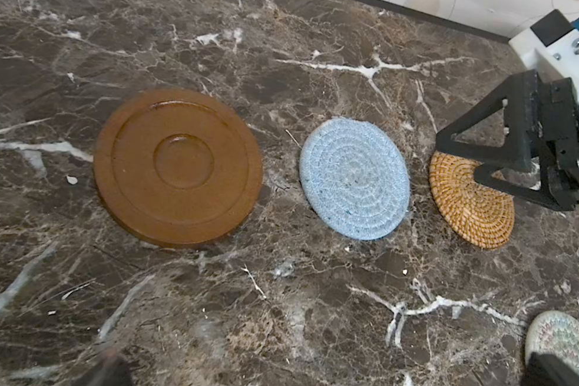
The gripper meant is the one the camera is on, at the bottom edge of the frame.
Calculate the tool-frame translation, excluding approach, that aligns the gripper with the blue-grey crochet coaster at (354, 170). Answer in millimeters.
right: 23 millimeters / down: 76 millimeters
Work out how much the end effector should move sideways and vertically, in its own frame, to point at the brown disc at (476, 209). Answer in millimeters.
right: 146 millimeters / down: 132 millimeters
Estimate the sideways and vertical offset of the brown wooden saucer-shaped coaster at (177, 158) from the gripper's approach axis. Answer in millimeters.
left: 103 millimeters / down: 38 millimeters
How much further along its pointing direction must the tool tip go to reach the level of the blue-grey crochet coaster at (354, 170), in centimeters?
~23.3 centimeters
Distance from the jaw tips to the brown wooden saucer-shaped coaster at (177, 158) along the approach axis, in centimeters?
~18.1 centimeters
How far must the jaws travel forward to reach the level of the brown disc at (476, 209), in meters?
~0.261 meters
